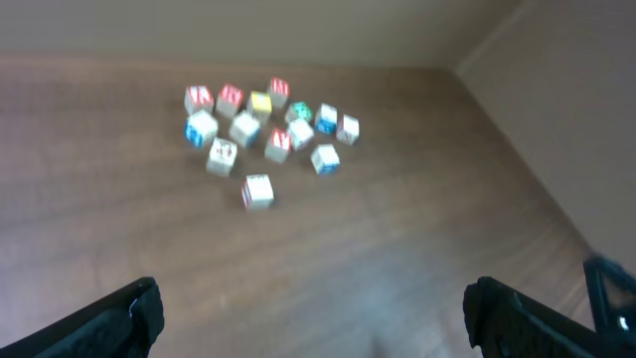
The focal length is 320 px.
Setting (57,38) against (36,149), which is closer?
(36,149)

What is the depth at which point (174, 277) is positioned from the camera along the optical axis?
0.339 m

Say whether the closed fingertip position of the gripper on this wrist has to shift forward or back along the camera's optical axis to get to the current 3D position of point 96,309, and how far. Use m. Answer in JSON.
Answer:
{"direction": "back", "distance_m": 0.024}

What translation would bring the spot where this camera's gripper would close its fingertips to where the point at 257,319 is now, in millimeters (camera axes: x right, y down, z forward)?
(-66, 120, 259)

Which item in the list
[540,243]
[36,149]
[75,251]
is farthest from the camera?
[540,243]

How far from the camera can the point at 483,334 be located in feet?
0.293

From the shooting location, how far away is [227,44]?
528 millimetres

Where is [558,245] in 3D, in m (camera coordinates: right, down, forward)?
(0.538, 0.146, 0.715)

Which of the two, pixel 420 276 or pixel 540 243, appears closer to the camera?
pixel 420 276

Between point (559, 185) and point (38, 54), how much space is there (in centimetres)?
108.1

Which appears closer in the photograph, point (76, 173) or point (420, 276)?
point (76, 173)

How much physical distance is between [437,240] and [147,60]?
1.778 feet

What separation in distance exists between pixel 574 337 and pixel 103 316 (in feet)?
0.317

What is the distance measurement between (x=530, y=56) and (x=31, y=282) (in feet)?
3.471

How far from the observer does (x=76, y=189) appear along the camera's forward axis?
34.2cm

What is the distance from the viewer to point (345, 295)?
41.6 cm

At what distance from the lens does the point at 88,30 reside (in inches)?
16.19

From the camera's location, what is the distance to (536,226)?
2.348 feet

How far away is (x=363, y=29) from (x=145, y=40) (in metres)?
0.400

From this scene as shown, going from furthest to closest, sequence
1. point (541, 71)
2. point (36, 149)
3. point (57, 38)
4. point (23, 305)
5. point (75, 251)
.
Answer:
1. point (541, 71)
2. point (57, 38)
3. point (36, 149)
4. point (75, 251)
5. point (23, 305)

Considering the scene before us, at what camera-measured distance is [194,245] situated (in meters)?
0.367

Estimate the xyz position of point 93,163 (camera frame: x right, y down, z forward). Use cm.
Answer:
(-25.7, -1.9, 36.4)

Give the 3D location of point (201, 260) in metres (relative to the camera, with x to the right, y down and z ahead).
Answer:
(-0.132, 0.090, 0.361)

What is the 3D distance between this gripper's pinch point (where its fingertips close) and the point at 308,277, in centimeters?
32.4

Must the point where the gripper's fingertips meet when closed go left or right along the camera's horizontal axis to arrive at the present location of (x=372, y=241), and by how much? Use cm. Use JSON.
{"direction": "right", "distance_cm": 8.1}

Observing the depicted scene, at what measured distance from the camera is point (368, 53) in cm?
72.2

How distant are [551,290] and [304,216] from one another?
52.0cm
